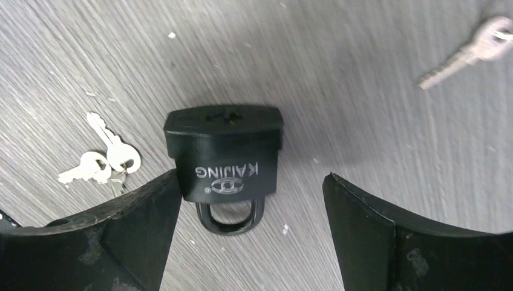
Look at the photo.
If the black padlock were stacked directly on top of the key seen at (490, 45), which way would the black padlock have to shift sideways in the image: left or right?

Right.

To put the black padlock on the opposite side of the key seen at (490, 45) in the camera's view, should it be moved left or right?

Right.

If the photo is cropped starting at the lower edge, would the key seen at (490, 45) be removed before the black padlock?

No.

